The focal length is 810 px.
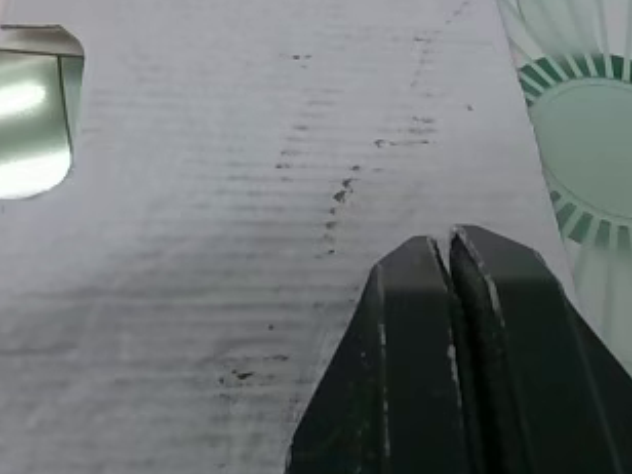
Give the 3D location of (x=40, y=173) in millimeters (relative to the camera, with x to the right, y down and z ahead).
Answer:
(-34, -8, 104)

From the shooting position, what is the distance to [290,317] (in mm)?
97

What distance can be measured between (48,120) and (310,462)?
0.208 feet

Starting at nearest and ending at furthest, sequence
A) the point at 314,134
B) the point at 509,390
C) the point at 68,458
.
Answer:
the point at 509,390 → the point at 68,458 → the point at 314,134

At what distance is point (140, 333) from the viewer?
0.097 m

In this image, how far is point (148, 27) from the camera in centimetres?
12.0

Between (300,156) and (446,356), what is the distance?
0.049 meters

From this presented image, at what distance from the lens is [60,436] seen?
8.9cm

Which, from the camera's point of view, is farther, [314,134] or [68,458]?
[314,134]

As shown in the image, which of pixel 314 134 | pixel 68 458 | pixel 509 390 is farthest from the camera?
pixel 314 134

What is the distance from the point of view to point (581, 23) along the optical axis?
0.125 metres

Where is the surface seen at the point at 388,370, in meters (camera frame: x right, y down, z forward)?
(0.006, 0.011, 0.069)

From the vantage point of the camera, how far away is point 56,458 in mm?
88

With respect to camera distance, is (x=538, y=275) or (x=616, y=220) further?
(x=616, y=220)

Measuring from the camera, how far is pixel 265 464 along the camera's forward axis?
8.7cm

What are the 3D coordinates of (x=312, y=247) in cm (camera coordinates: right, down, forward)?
(0.0, 0.1, 10.4)

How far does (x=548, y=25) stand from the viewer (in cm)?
12.4

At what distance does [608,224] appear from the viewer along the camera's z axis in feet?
0.345

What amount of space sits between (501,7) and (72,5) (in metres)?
0.066

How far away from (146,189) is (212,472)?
3.8 centimetres

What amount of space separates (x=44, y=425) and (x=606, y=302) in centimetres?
6.6

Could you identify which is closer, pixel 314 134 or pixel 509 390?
pixel 509 390
